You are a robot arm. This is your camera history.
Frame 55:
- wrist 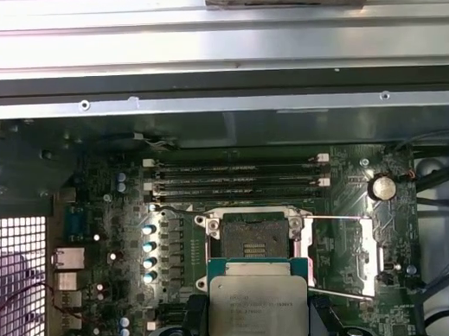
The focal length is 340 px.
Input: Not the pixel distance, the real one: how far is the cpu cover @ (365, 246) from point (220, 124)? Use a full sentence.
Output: The direct distance between the cpu cover @ (365, 246) and point (220, 124) works out to 15.4cm.
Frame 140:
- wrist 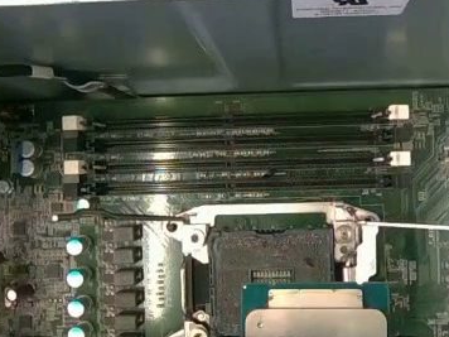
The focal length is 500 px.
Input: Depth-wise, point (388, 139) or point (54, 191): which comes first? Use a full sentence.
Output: Of point (388, 139) and point (54, 191), the lower depth value goes to point (388, 139).
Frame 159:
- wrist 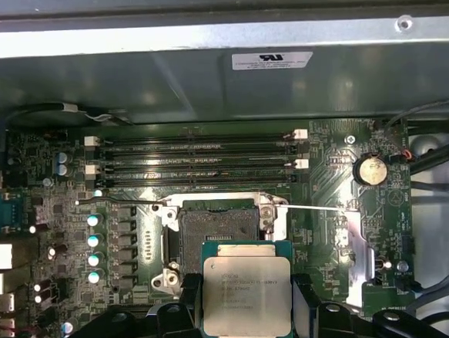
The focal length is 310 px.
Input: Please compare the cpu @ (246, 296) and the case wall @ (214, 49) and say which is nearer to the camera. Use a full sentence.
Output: Of the case wall @ (214, 49) and the cpu @ (246, 296), the one nearer the lens is the case wall.
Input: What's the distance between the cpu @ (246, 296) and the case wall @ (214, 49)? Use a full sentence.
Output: The estimated distance from the case wall @ (214, 49) to the cpu @ (246, 296) is 11.7cm.
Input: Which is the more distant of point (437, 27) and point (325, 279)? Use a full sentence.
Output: Of point (437, 27) and point (325, 279), the more remote from the camera is point (325, 279).
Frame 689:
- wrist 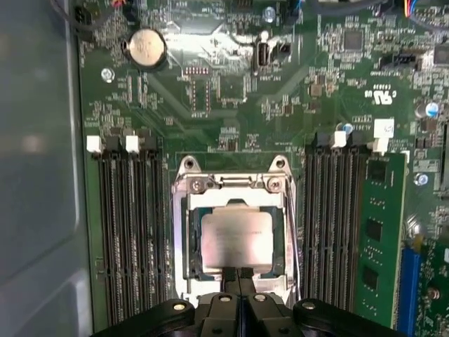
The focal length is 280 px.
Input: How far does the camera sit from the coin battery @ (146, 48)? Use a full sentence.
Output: Relative to the camera, the coin battery @ (146, 48) sits at a depth of 15.5cm.
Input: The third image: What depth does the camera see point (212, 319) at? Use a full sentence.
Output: From the lens, point (212, 319) is about 15.0cm away.
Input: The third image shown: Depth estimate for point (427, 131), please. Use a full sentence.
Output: Looking through the camera, point (427, 131) is about 23.8cm away.
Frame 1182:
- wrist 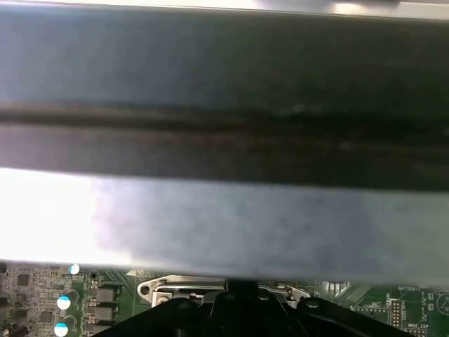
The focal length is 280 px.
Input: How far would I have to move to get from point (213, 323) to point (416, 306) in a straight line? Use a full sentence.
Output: The 3D distance between point (213, 323) and point (416, 306) comes to 14.0cm.
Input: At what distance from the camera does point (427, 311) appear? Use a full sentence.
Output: Point (427, 311) has a depth from the camera of 16.2cm.
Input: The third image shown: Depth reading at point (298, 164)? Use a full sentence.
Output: The z-distance from the camera to point (298, 164) is 21.0cm.
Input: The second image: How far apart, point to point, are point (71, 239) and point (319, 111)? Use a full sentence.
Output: Taking depth into account, point (71, 239) and point (319, 111) are 13.1cm apart.
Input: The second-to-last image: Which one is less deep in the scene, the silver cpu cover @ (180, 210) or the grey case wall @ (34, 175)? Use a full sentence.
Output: In the comparison between the silver cpu cover @ (180, 210) and the grey case wall @ (34, 175), the closer to the camera is the grey case wall.
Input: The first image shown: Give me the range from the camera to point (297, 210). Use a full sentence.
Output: The range from the camera to point (297, 210) is 29.4cm.
